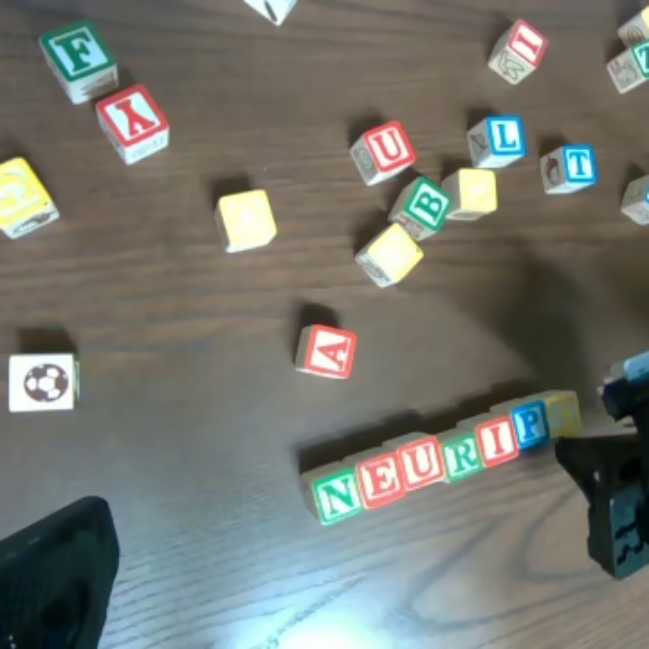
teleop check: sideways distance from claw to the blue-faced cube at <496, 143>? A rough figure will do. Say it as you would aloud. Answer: Right by eight centimetres
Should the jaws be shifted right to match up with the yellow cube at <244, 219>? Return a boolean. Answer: False
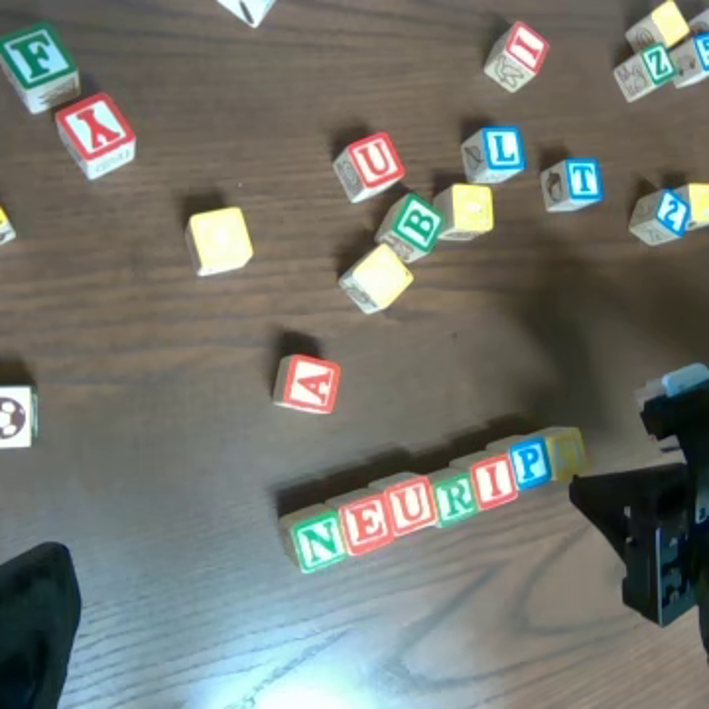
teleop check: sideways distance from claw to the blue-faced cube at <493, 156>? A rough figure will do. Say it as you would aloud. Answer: Right by eight centimetres
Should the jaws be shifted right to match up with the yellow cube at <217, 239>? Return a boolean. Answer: False
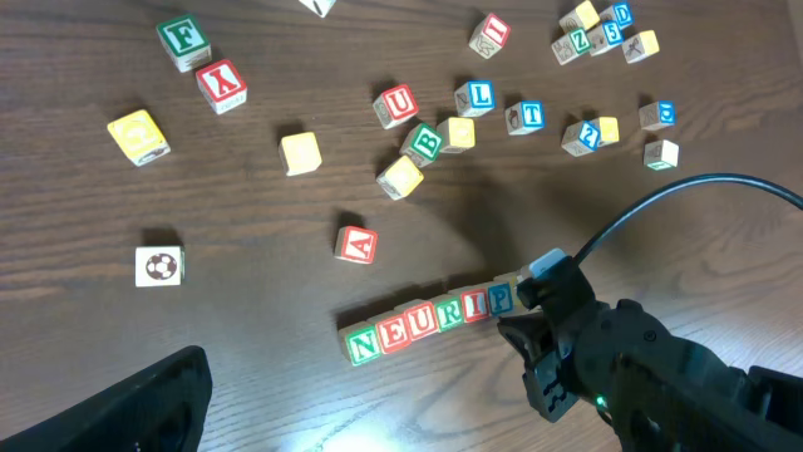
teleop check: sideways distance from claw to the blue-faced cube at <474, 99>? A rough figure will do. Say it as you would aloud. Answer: Right by seven centimetres
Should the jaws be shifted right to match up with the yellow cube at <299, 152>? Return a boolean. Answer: False
